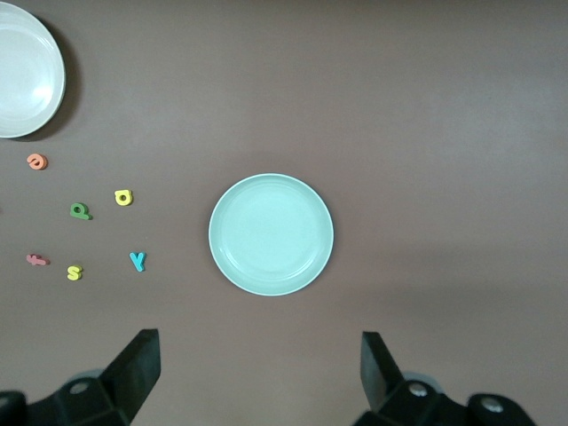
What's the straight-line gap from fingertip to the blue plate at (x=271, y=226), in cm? 40.5 cm
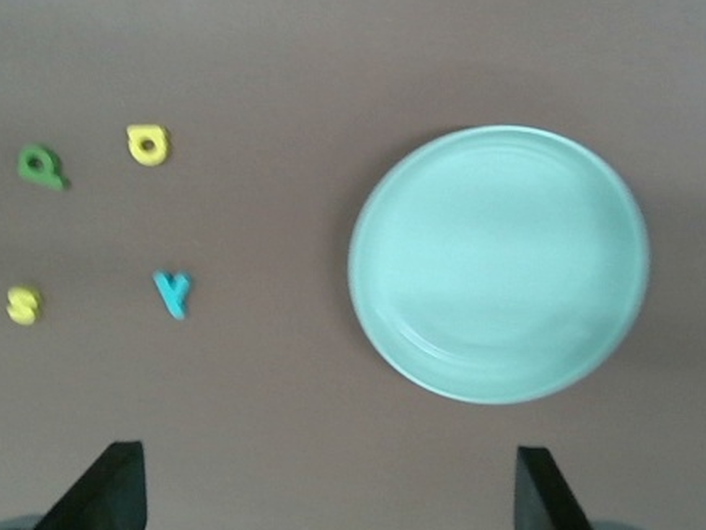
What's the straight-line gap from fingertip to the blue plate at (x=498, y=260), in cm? 30.1 cm
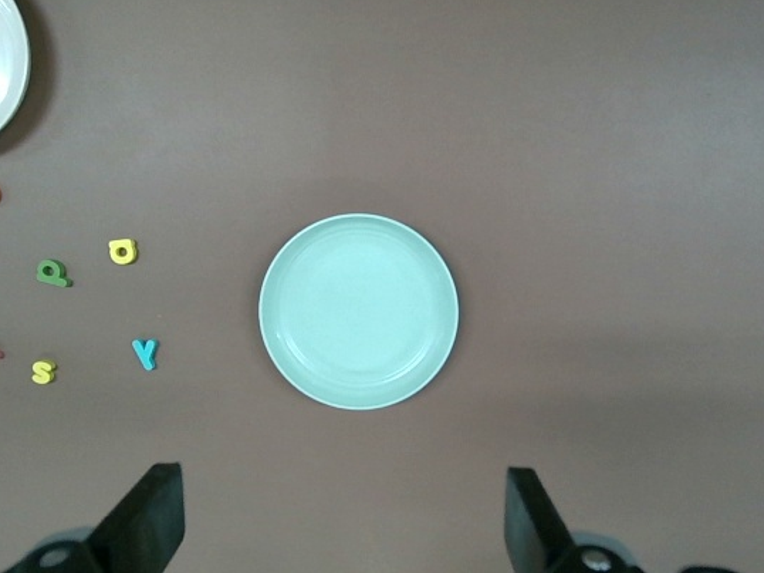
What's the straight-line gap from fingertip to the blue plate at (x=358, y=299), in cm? 40.6 cm
